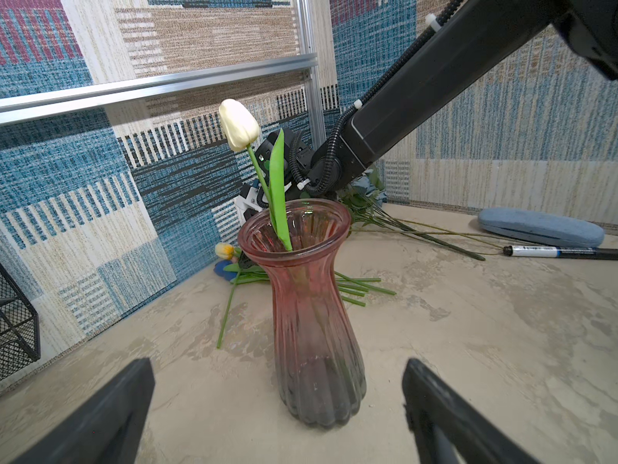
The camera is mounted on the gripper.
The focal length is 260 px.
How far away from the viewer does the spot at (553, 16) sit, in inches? 8.3
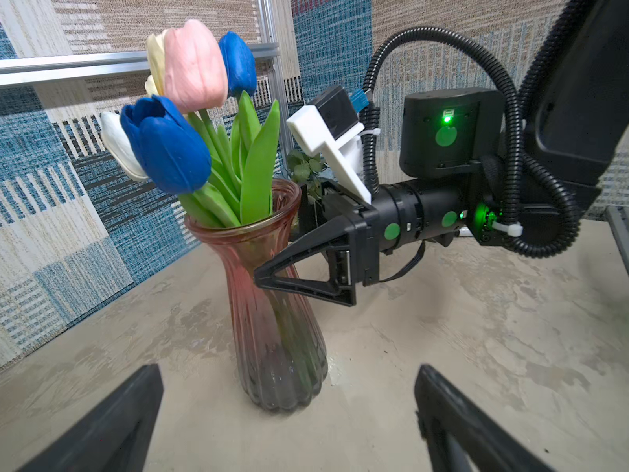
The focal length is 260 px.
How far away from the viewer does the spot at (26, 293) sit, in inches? 15.9
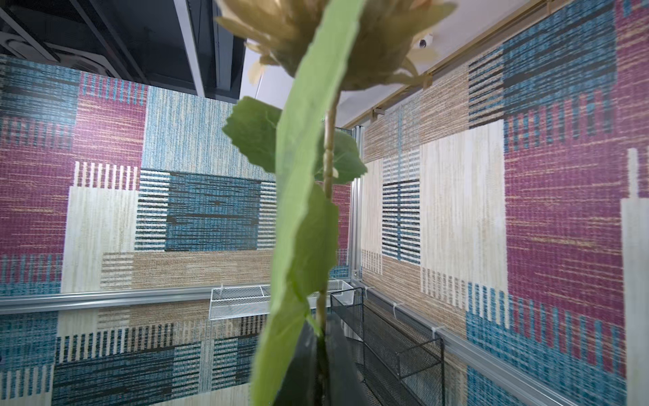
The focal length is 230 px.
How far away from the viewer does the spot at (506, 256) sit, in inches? 16.4
